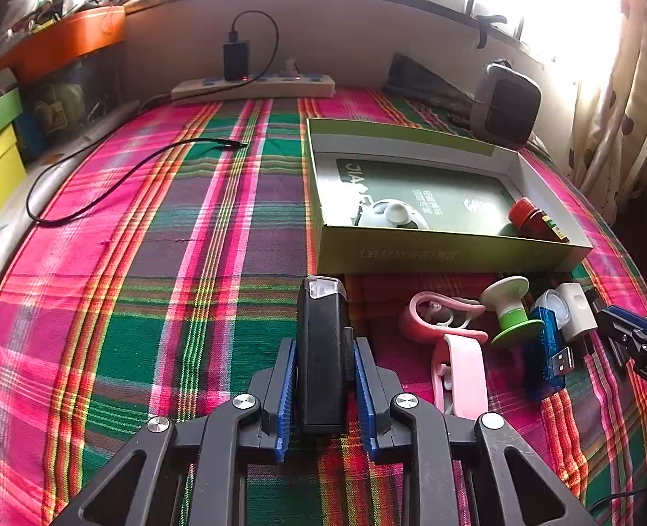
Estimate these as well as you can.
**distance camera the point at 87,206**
About 17.6 centimeters from the camera.

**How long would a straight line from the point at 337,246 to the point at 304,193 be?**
Estimated: 8.2 centimeters.

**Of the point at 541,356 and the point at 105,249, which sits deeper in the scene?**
That would be the point at 105,249.

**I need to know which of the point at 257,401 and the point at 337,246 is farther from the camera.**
I think the point at 337,246.

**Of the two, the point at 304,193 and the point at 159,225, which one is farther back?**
The point at 304,193 is farther.

